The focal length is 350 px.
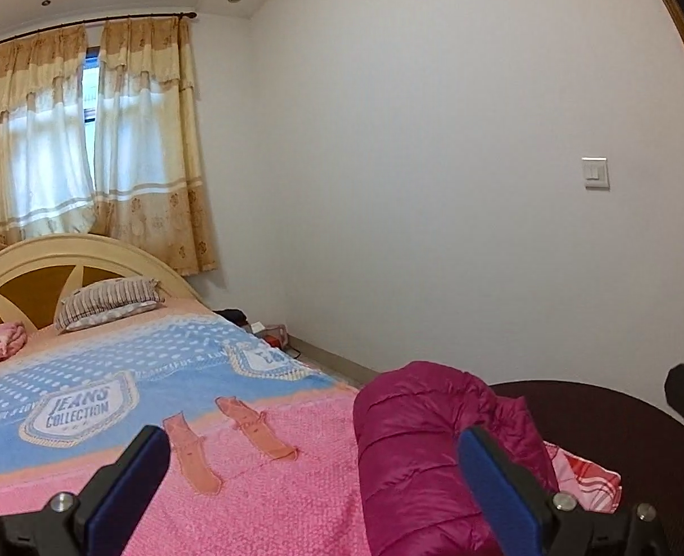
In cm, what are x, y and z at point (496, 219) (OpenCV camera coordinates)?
(63.9, -26.1, 132.9)

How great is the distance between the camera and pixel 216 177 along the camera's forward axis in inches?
85.40

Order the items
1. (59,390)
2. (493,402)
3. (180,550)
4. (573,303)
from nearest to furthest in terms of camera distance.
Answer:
1. (180,550)
2. (493,402)
3. (59,390)
4. (573,303)

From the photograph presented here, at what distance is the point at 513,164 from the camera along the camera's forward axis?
1239mm

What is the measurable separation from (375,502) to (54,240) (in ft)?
6.873

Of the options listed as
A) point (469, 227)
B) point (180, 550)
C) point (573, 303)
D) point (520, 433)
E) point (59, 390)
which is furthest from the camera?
point (469, 227)

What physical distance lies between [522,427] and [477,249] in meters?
1.156

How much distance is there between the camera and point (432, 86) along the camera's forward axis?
141.4 centimetres

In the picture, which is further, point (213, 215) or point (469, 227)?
point (213, 215)

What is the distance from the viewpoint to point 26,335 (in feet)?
4.283

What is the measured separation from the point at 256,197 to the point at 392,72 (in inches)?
50.04

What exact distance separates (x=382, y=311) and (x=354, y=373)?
458 mm

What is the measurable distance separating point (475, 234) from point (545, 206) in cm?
33.7

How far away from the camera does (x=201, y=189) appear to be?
204.3 cm

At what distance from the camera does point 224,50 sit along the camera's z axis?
2152 mm

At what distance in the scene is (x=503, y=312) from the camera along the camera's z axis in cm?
135.4

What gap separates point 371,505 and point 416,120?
5.267ft

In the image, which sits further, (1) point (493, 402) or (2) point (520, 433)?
(1) point (493, 402)

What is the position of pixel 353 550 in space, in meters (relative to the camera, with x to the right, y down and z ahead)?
(0.019, 0.284, 0.282)

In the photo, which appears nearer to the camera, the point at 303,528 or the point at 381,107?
the point at 303,528

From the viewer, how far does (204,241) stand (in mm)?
2069

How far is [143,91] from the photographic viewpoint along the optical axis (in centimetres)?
176.4

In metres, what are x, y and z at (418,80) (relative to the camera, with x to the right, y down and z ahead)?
(0.380, -0.969, 1.457)
